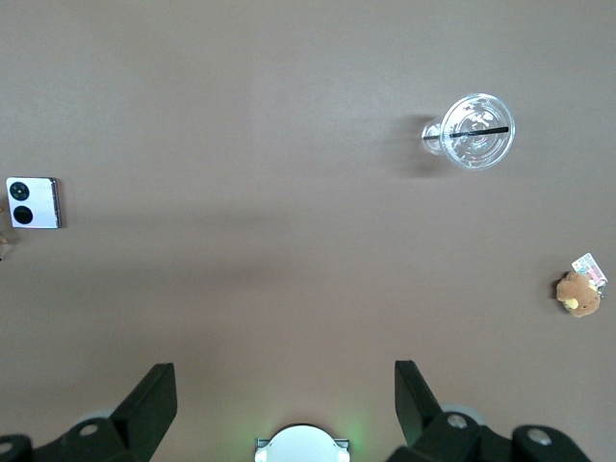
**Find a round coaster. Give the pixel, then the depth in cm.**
Not in this picture.

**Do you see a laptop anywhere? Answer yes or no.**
No.

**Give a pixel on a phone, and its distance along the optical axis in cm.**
x=34, y=202, 61.8 centimetres

